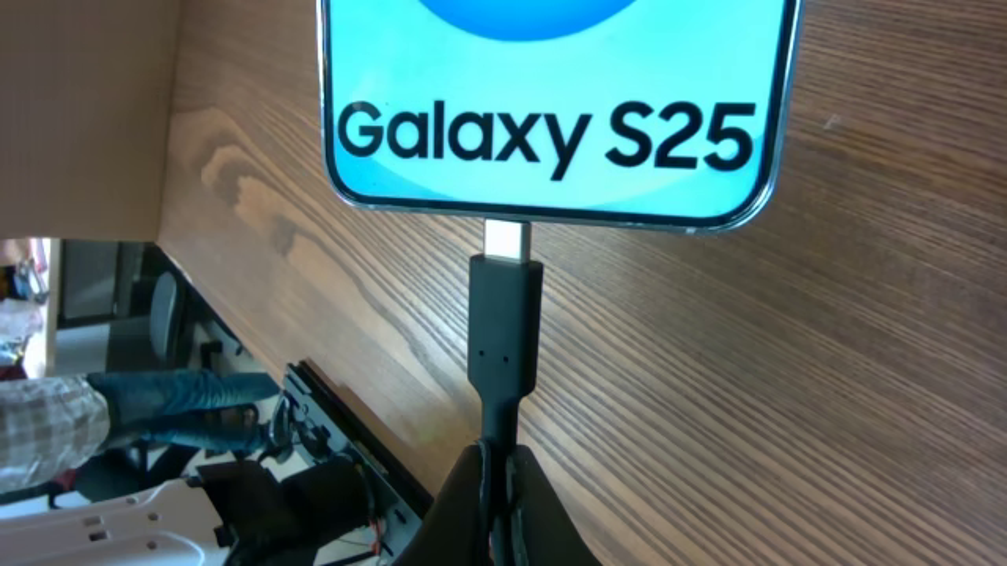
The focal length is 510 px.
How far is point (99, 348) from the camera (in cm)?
207.9
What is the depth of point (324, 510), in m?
0.394
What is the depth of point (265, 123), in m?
0.539
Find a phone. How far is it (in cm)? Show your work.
Position in the image: (560, 110)
Endpoints: (323, 115), (784, 115)
Span in the image = 784 − 323 = 461 px
Actual span ≈ 7.0 cm
Distance from the camera = focal length × actual span / span in the image = 510 × 7.0 / 461 = 7.7 cm
